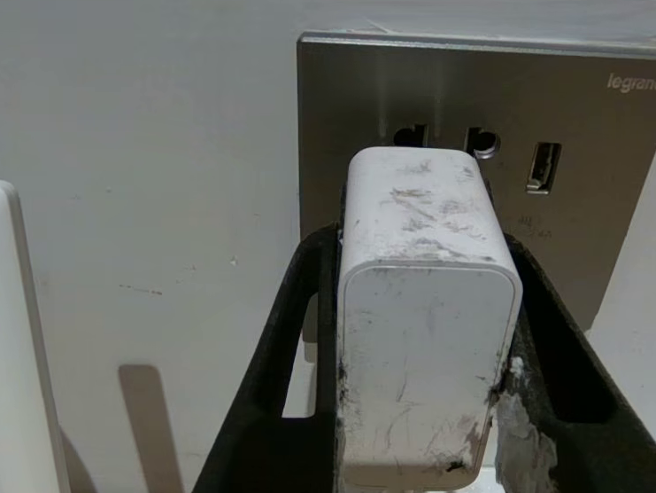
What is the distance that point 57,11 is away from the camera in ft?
0.45

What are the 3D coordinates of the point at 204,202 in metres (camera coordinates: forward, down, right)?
(0.162, -0.012, -0.033)

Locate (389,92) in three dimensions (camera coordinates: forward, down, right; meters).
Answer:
(0.132, -0.035, 0.014)

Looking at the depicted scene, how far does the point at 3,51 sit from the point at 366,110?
89mm

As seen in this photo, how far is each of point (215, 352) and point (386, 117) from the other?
0.10m

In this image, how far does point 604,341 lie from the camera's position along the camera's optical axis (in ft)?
0.58

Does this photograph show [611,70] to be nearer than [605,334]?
Yes

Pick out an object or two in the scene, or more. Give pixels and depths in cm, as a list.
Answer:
- grey wall socket [573, 209]: 14.4 cm
- adapter [428, 316]: 9.7 cm

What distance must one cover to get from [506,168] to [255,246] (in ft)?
0.24

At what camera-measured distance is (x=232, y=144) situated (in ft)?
0.50

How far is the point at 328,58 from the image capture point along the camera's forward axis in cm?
13.0

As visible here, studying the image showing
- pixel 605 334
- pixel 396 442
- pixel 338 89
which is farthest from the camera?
pixel 605 334

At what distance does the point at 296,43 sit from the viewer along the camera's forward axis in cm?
13.8

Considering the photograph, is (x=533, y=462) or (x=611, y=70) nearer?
(x=533, y=462)

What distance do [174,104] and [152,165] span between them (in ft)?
0.06

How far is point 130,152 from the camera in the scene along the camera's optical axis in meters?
0.15

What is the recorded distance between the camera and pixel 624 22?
0.424ft

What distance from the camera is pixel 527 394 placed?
90 mm
